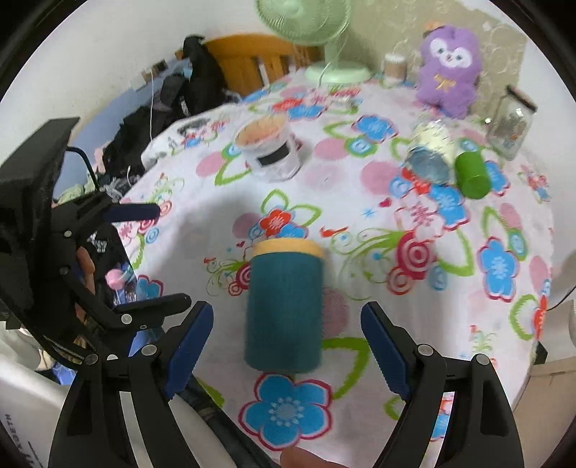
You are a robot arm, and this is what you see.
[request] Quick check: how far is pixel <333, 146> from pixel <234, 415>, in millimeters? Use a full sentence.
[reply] The 3D distance between pixel <333, 146> and pixel <234, 415> comes to 368 mm.
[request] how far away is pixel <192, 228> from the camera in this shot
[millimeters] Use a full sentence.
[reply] Pixel <192, 228> lies at roughly 285 mm from the camera.
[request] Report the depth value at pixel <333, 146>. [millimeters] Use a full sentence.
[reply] From the viewpoint of this photo, pixel <333, 146> is 303 mm away.
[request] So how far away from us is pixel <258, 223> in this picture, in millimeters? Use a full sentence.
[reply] Pixel <258, 223> appears at a camera distance of 266 mm.
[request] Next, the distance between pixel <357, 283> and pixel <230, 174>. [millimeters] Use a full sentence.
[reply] Taking depth into account, pixel <357, 283> and pixel <230, 174> are 240 mm apart.
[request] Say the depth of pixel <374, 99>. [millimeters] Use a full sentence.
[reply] From where the picture was taken, pixel <374, 99> is about 355 mm away.
